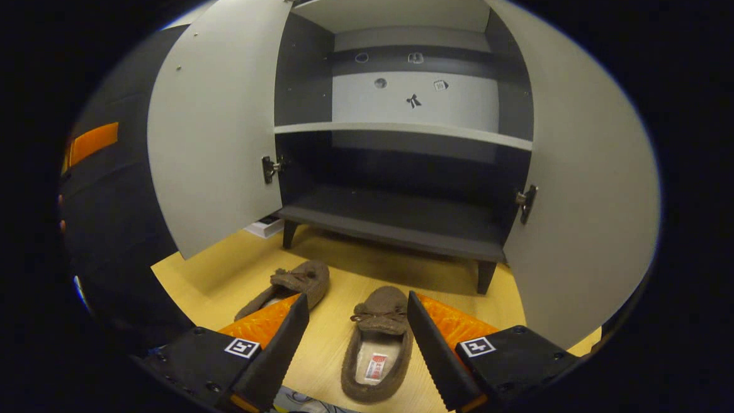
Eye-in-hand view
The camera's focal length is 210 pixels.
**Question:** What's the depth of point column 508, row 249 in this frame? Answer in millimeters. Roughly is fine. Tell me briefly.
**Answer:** Roughly 260 mm from the viewpoint.

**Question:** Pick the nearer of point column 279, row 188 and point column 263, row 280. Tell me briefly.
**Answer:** Point column 263, row 280 sits closer.

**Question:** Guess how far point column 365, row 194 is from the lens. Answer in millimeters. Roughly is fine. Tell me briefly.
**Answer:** Maybe 530 mm.

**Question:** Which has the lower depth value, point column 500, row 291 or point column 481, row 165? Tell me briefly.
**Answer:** Going with point column 500, row 291.

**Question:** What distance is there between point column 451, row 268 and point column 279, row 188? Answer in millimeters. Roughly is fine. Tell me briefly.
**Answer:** 432 mm

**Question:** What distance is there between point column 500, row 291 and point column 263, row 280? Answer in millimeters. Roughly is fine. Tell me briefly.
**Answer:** It's about 496 mm.

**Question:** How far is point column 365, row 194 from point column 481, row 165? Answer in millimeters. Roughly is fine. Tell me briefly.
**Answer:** Straight line: 332 mm.

